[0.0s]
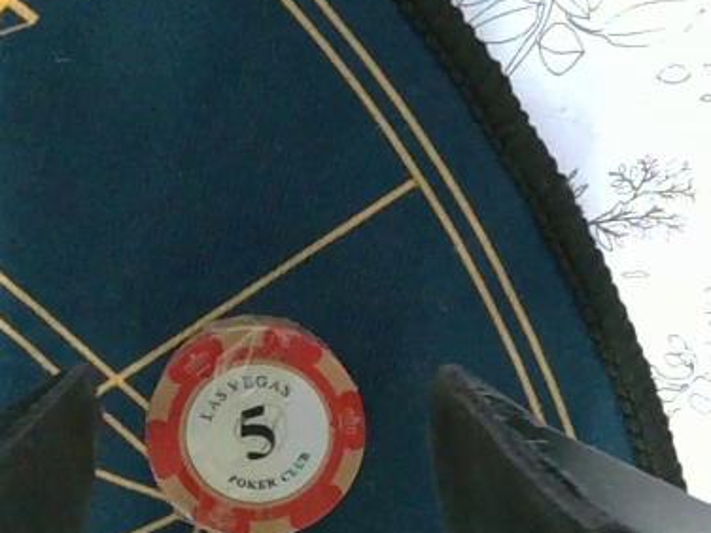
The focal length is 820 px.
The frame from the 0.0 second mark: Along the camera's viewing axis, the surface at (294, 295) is 160 millimetres out.
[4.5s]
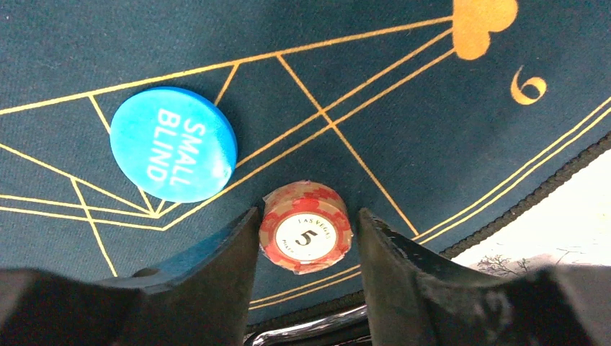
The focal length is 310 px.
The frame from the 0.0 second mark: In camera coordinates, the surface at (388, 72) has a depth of 159 millimetres.
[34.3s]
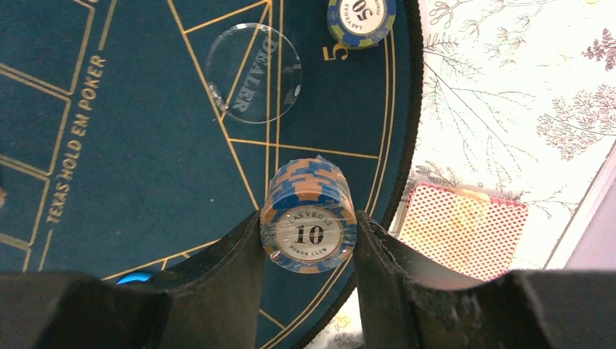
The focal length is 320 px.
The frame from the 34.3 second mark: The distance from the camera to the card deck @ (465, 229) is 236 millimetres.
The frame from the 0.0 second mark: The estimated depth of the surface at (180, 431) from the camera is 145 millimetres.
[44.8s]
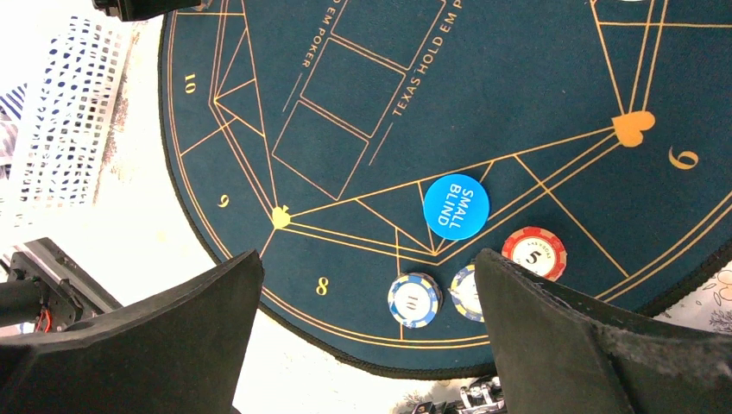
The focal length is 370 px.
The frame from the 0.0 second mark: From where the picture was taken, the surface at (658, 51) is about 171 millimetres away.
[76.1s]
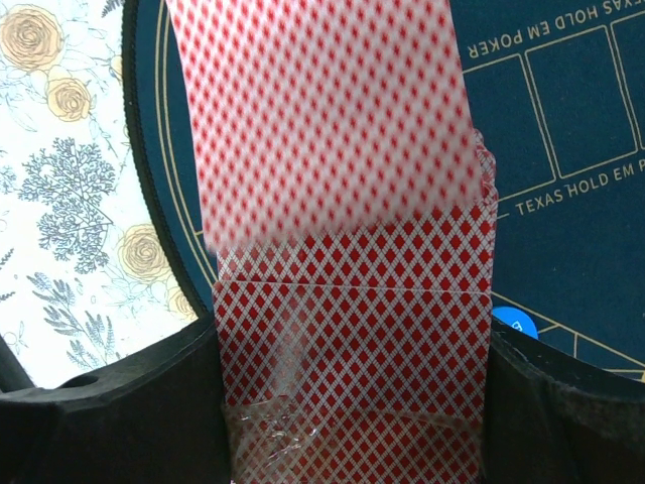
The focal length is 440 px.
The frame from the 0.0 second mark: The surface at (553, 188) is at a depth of 165 millimetres.
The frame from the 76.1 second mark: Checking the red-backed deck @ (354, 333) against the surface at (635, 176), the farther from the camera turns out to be the surface at (635, 176).
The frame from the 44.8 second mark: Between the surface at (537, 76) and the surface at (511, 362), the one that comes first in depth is the surface at (511, 362).
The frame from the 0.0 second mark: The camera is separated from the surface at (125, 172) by 153 millimetres.
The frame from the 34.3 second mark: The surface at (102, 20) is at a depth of 200 millimetres.
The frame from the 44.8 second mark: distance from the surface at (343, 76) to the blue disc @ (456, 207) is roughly 156 millimetres
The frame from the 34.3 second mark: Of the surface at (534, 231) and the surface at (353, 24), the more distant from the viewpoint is the surface at (534, 231).
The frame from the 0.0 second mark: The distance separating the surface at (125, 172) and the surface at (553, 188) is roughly 83 millimetres.
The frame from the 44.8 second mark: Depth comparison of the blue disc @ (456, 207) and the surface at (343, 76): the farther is the surface at (343, 76).
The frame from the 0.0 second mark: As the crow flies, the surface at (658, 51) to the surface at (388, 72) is 55 millimetres.
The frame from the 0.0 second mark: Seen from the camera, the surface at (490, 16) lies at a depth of 165 millimetres.
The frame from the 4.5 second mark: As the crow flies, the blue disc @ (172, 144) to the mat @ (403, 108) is 94 millimetres.
